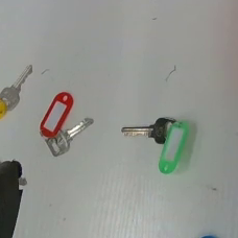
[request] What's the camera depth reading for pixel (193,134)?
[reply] 35.7 centimeters
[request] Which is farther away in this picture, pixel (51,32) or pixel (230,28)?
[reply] pixel (51,32)
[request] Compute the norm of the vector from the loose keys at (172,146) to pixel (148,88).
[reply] 6.4 centimeters
